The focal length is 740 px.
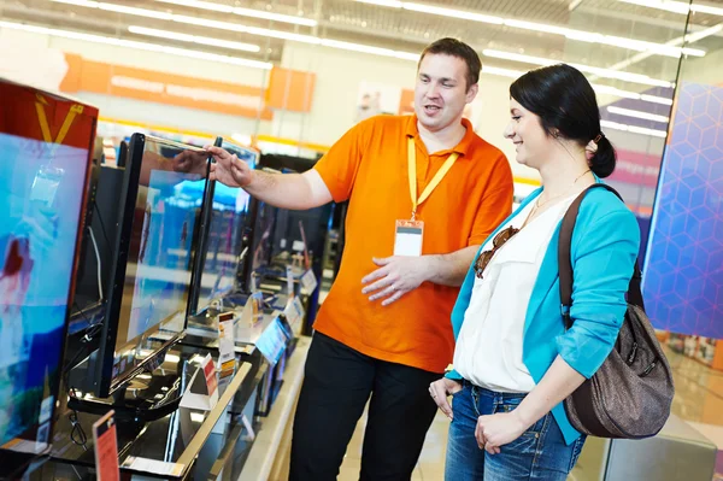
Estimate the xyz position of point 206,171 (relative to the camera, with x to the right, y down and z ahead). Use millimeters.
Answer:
(-447, -198, 2143)

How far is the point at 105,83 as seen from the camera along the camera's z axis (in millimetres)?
8000

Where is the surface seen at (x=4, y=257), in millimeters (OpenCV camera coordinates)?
(-498, 24, 1034)

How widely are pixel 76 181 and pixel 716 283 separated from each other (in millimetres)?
3727

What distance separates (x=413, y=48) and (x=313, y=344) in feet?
31.2

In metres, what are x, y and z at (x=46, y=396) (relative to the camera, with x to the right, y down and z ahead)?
(-0.51, 0.25, 1.19)

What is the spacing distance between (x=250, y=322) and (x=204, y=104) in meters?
6.36

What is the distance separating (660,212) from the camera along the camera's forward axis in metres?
4.00

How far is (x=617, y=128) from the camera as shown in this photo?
4.61 m

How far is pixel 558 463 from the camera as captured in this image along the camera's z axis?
161 cm

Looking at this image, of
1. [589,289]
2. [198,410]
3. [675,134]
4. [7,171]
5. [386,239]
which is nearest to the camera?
[7,171]

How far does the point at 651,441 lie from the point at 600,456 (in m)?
0.25

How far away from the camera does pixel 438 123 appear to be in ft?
7.66

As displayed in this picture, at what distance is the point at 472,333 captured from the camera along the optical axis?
1.70 metres

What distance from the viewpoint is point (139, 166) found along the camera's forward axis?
59.2 inches

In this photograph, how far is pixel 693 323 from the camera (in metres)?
4.07

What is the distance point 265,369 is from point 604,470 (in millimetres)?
1633

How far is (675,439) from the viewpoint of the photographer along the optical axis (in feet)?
10.9

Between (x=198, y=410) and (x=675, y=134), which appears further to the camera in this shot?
(x=675, y=134)

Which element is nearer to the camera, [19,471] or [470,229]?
[19,471]

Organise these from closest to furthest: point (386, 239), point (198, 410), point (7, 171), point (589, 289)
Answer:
point (7, 171) → point (589, 289) → point (198, 410) → point (386, 239)

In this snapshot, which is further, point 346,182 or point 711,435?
point 711,435

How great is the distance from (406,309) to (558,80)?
0.93 meters
